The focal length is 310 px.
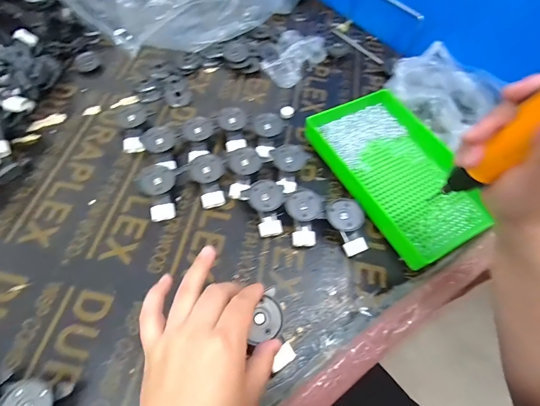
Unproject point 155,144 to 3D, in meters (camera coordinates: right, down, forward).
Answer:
(-0.153, -0.078, 0.413)

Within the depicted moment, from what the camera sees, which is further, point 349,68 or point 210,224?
point 349,68

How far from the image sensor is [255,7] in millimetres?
563

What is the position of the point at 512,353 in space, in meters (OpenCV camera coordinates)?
(0.251, 0.155, 0.319)

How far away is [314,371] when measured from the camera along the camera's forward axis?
30.4 cm

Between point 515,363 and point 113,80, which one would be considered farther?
point 113,80

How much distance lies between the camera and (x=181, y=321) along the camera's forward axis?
21.9cm

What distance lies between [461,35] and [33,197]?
2.123ft

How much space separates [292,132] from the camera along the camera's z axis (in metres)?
0.473

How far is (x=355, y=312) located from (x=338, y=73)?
0.412 m

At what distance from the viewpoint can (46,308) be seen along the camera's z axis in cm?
32.1

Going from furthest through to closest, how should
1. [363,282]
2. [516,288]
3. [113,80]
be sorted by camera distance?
1. [113,80]
2. [363,282]
3. [516,288]

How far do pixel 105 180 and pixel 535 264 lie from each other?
479 millimetres

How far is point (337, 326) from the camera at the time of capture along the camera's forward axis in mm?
333

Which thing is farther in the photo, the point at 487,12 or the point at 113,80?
the point at 113,80

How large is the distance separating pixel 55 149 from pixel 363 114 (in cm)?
45.0

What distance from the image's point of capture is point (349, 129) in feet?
1.518

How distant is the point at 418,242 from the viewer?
14.88 inches

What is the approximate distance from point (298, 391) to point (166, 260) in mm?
196

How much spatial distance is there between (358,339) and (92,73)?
22.17 inches

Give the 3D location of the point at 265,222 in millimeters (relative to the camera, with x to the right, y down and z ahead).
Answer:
(-5, 24, 376)

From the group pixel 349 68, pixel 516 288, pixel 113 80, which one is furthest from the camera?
pixel 349 68

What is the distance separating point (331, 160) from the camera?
0.419 m
